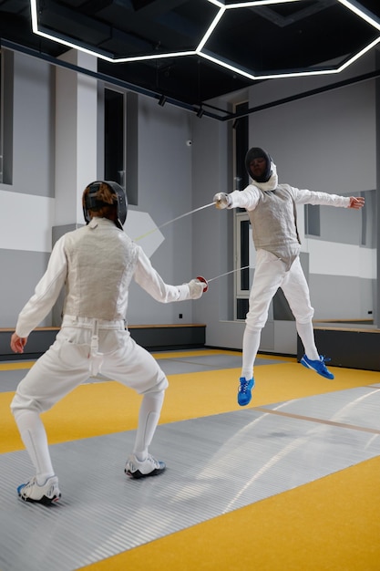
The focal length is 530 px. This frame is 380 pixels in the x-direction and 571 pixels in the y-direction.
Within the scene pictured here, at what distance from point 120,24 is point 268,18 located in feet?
5.69

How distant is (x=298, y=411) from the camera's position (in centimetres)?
349

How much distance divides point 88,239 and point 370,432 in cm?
198

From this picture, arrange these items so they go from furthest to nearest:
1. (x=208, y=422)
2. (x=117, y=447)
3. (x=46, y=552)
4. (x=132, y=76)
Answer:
(x=132, y=76) → (x=208, y=422) → (x=117, y=447) → (x=46, y=552)

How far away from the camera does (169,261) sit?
803 cm

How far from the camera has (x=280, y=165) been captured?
7.28 m

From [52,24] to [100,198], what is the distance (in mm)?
5035

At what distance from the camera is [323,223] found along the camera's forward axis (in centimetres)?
659

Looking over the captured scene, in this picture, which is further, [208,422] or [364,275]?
[364,275]

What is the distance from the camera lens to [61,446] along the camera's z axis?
2.61 metres

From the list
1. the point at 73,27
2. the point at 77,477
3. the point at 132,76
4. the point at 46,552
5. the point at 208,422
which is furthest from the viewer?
the point at 132,76

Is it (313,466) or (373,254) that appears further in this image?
(373,254)

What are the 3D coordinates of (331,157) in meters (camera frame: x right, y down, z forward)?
(1.80, -1.63, 6.72)

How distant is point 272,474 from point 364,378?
3183mm

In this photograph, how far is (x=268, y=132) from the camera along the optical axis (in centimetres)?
743

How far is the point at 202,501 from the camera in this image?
1.92 m

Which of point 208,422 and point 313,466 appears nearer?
point 313,466

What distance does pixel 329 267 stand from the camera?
6.47m

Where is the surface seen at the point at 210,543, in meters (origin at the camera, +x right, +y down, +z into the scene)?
(0.06, 0.77, 1.58)

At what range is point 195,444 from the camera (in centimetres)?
268

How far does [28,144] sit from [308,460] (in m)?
5.58

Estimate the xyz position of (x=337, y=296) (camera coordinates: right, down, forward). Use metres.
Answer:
(1.81, 0.14, 6.48)

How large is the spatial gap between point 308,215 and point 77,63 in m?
3.45
